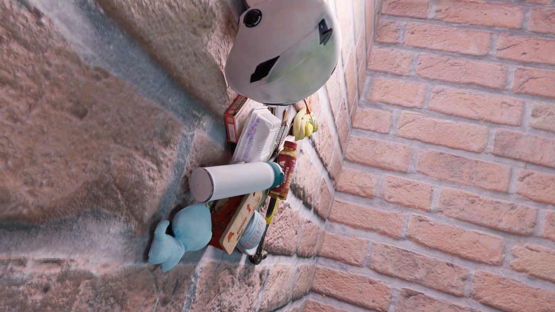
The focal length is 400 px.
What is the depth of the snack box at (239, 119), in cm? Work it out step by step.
Edges: (256, 101), (228, 141)
Actual size parallel to the image plane: about 11.2 cm
Apparent size = sqrt((256 - 228)^2 + (141 - 101)^2) = 49 px
Depth = focal length * actual size / apparent size = 400 * 11.2 / 49 = 91.4 cm
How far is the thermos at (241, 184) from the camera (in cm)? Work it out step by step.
Edges: (189, 187), (281, 170)
Actual size parallel to the image plane: about 19.5 cm
Apparent size = sqrt((281 - 189)^2 + (187 - 170)^2) = 94 px
Depth = focal length * actual size / apparent size = 400 * 19.5 / 94 = 83.0 cm
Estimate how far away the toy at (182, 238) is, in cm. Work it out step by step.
Edges: (148, 257), (210, 215)
Actual size parallel to the image plane: about 14.1 cm
Apparent size = sqrt((210 - 148)^2 + (257 - 215)^2) = 75 px
Depth = focal length * actual size / apparent size = 400 * 14.1 / 75 = 75.2 cm
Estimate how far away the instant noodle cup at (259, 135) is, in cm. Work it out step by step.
Edges: (266, 106), (246, 162)
Actual size parallel to the image plane: about 14.2 cm
Apparent size = sqrt((266 - 246)^2 + (162 - 106)^2) = 59 px
Depth = focal length * actual size / apparent size = 400 * 14.2 / 59 = 96.3 cm
